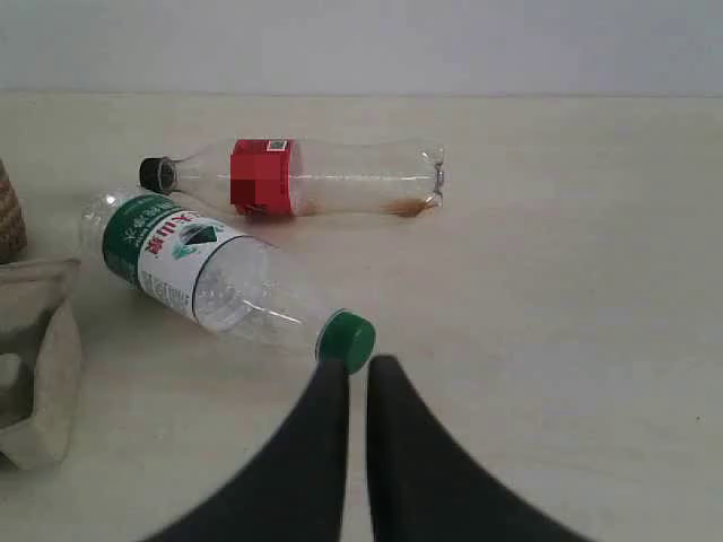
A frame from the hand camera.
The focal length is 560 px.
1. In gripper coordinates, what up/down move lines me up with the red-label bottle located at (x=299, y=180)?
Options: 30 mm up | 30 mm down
30 mm down
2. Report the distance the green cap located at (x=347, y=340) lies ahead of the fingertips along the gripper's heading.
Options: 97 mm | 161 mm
161 mm
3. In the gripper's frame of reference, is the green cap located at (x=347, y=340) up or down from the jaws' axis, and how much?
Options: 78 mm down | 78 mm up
78 mm down
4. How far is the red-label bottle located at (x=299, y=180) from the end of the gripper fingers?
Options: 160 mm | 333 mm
333 mm
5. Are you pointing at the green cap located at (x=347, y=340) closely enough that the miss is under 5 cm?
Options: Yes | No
No
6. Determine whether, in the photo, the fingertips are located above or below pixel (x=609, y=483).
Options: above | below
above
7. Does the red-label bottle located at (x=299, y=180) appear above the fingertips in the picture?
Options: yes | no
yes
